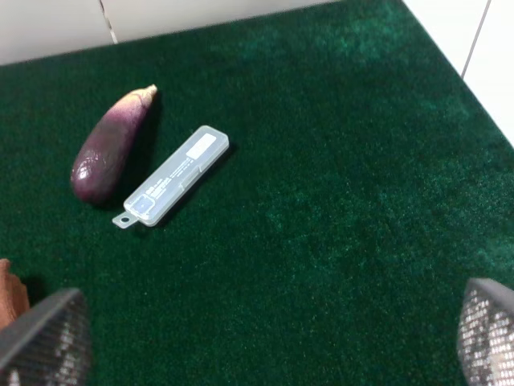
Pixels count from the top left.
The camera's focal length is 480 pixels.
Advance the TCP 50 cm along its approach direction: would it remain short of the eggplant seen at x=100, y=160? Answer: no
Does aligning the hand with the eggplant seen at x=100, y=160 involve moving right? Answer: no
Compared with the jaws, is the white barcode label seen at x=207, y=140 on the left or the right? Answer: left
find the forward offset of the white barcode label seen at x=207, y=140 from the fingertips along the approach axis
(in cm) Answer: 38.6
